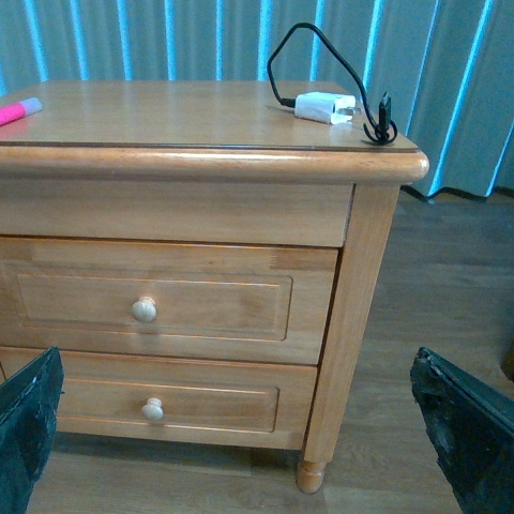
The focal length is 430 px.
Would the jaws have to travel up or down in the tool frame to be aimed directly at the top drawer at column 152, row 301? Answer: It's down.
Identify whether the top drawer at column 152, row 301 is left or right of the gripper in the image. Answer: Left, as far as I can tell.
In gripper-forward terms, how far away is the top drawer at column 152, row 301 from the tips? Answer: About 278 mm, forward only.
